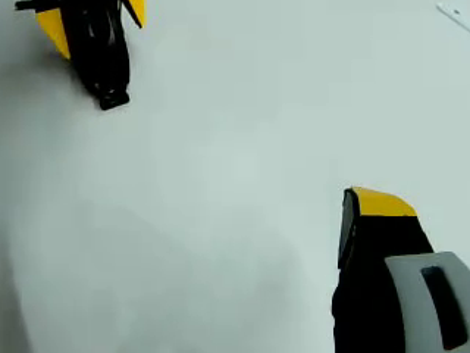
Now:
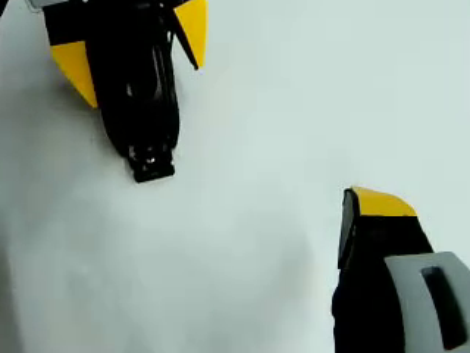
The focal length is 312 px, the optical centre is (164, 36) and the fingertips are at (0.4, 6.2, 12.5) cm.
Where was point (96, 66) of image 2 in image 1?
[69, 25]
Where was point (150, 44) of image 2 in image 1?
[105, 8]
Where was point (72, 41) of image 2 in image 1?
[51, 9]
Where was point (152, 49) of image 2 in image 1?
[106, 11]
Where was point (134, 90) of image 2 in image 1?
[94, 32]
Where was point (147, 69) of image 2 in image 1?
[104, 21]
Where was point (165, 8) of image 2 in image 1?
out of view
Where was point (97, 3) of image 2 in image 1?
out of view
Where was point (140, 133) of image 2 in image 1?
[103, 73]
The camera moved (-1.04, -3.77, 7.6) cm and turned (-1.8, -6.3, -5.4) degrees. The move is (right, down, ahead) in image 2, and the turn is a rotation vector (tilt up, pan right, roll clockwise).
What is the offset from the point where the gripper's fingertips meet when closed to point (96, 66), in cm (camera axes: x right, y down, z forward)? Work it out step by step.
In image 1: (69, 25)
Lens distortion: small
Without the rotation = (69, 25) rotated by (1.8, 6.3, 5.4) degrees = (107, 9)
Disparity in y = 9 - 66 = -57 px
Pixels from centre = 9 - 36 = -27 px
Depth = (focal length * move down - pixels from centre * move ahead) / disparity = (312 * (-3.77) - (-27) * 7.6) / (-57) = (-1176.24 - (-205.2)) / (-57) = -971.04 / (-57) = 17.0 cm
Right of the camera = (x - centre x) * depth / focal length = (96 - 164) * 17.0 / 312 = -3.7 cm
Down from the camera = (y - centre y) * depth / focal length = (66 - 36) * 17.0 / 312 = 1.6 cm
From the fingertips = (right, down, depth) - fingertips = (-3.7, 1.6, 17.0) - (0.4, 6.2, 12.5) = (-4.1, -4.6, 4.5) cm
Between the fingers? no
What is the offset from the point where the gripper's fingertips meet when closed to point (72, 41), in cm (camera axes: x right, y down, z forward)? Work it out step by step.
In image 1: (51, 9)
Lens distortion: small
Without the rotation = (51, 9) rotated by (1.8, 6.3, 5.4) degrees = (91, -9)
Disparity in y = -9 - 41 = -50 px
Pixels from centre = -9 - 36 = -45 px
Depth = (focal length * move down - pixels from centre * move ahead) / disparity = (312 * (-3.77) - (-45) * 7.6) / (-50) = (-1176.24 - (-342)) / (-50) = -834.24 / (-50) = 16.7 cm
Right of the camera = (x - centre x) * depth / focal length = (72 - 164) * 16.7 / 312 = -4.9 cm
Down from the camera = (y - centre y) * depth / focal length = (41 - 36) * 16.7 / 312 = 0.3 cm
From the fingertips = (right, down, depth) - fingertips = (-4.9, 0.3, 16.7) - (0.4, 6.2, 12.5) = (-5.3, -5.9, 4.2) cm
Between the fingers? no
